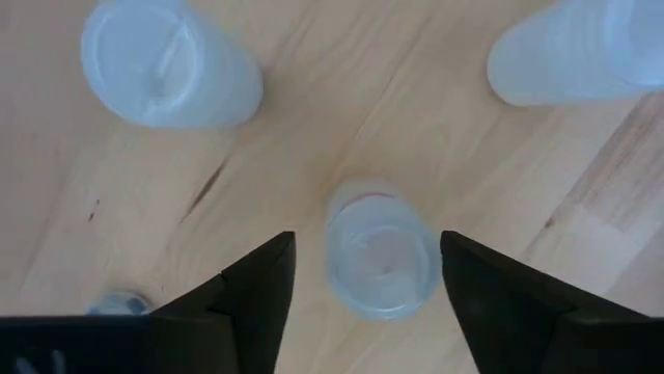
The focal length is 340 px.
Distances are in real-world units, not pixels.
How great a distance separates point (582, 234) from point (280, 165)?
14.2 cm

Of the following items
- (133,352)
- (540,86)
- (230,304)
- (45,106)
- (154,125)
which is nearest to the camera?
(133,352)

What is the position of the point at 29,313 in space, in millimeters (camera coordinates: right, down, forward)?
(-145, 58, 158)

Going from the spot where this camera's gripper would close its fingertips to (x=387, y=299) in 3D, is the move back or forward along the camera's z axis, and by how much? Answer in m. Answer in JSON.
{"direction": "back", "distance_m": 0.021}

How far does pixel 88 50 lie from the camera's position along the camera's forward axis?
0.251ft

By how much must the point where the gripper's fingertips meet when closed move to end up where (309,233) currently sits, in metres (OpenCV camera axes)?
(-0.021, 0.000, 0.042)

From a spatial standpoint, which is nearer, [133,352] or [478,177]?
[133,352]

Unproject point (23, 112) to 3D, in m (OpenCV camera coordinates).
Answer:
(-0.130, -0.033, 0.139)

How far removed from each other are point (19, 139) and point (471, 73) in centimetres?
19.2

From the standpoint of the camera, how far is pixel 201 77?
7.9 centimetres

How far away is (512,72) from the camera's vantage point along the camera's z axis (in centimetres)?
12.4

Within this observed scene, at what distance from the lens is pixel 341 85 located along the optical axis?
0.453 feet

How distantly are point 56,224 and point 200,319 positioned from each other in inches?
5.55

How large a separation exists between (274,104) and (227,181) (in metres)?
0.039

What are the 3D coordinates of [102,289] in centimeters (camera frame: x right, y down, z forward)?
(-10.9, 4.6, 15.6)

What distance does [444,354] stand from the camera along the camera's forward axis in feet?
0.545

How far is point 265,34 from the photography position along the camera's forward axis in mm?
134

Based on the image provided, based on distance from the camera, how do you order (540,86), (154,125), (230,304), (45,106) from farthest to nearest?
(45,106) > (540,86) > (154,125) > (230,304)

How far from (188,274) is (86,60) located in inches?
4.12

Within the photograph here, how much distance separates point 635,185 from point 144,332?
0.193 meters

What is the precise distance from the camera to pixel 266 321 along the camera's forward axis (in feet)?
0.249

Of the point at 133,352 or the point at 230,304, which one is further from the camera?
the point at 230,304

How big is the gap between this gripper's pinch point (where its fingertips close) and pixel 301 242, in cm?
5.0

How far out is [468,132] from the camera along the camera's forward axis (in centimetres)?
14.3

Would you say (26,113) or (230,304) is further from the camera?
(26,113)

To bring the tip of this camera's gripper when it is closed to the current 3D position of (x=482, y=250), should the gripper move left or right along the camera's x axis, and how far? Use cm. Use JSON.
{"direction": "right", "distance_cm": 2.9}

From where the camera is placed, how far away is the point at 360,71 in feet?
0.449
